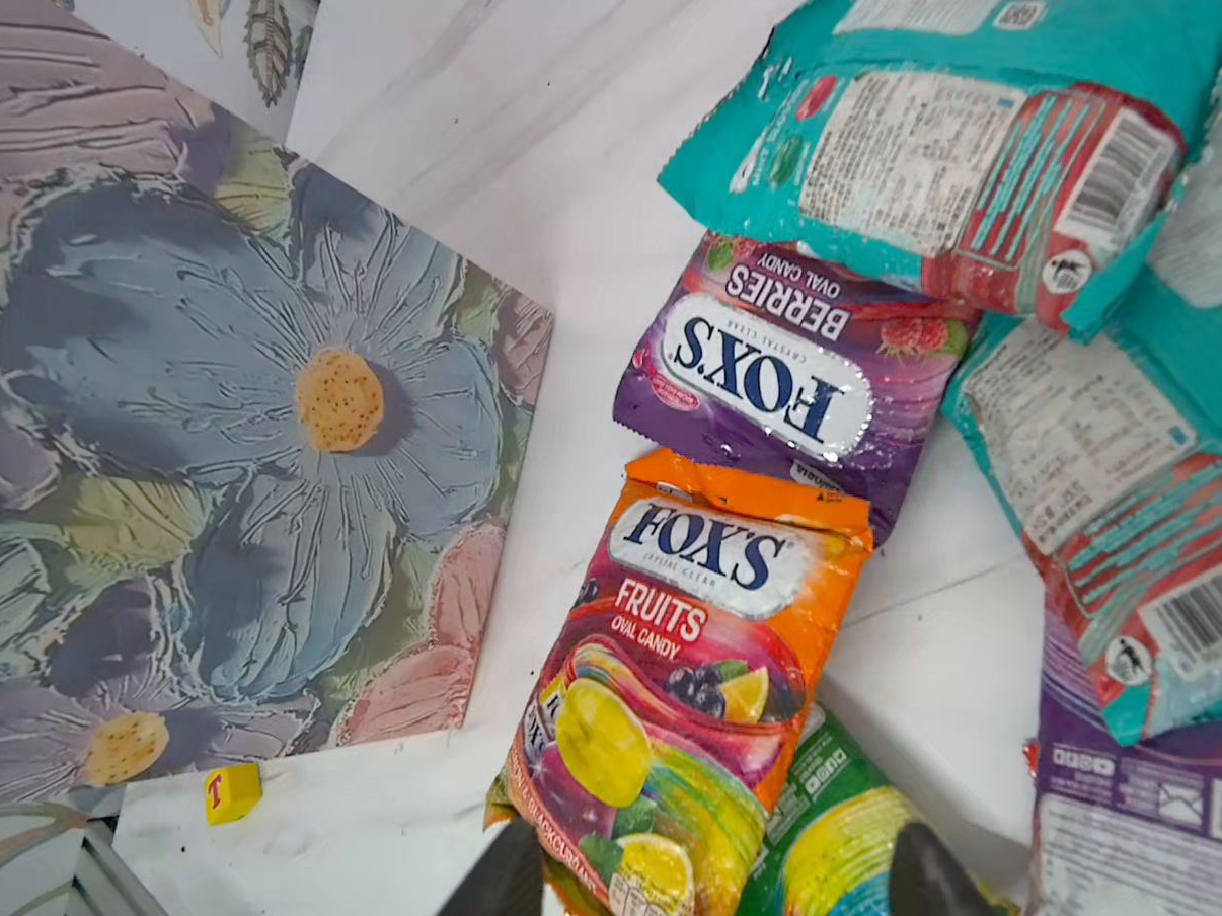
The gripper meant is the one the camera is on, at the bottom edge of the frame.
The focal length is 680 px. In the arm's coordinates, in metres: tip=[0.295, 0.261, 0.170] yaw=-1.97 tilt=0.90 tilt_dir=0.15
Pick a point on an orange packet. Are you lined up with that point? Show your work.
Orange packet: at (656, 739)
Spot straight below the gripper: (965, 748)
Offset right in the image ≈ -0.086 m
Offset up in the image ≈ 0.004 m
Image right, in the arm's axes = (cos(yaw), sin(yaw)) = (cos(-1.97), sin(-1.97)) = (-0.389, -0.921)
Image up, in the arm's axes = (-sin(yaw), cos(yaw)) = (0.921, -0.389)
Move = offset right × image right + offset up × image up = -0.086 × (-0.389, -0.921) + 0.004 × (0.921, -0.389) = (0.037, 0.078) m
Target = tip + move = (0.295, 0.261) + (0.037, 0.078) = (0.332, 0.339) m
Length of the move = √(0.037² + 0.078²) = 0.086 m
Lined up (within 0.02 m)? 0.086 ≥ 0.02, so no
